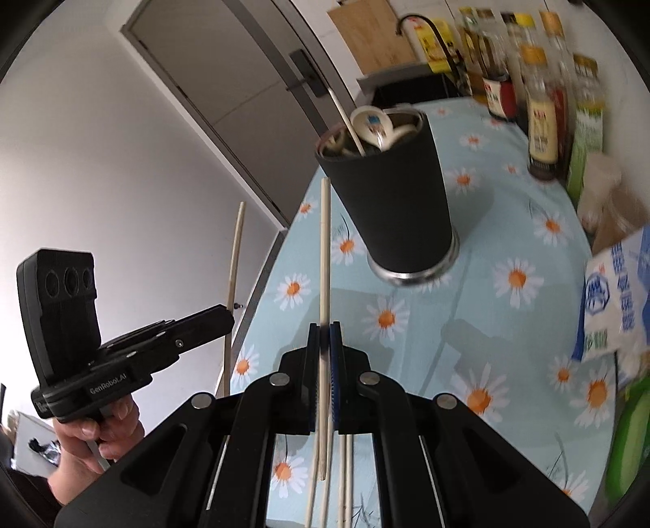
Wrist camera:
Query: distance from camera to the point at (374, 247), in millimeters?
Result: The depth is 258 mm.
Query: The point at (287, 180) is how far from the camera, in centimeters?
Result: Roughly 158.3 cm.
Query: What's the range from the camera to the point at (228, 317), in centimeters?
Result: It's about 15.5 cm away.
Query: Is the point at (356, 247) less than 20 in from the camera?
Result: yes
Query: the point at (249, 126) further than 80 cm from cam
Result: yes
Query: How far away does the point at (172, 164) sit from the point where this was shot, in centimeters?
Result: Around 119.5 cm.
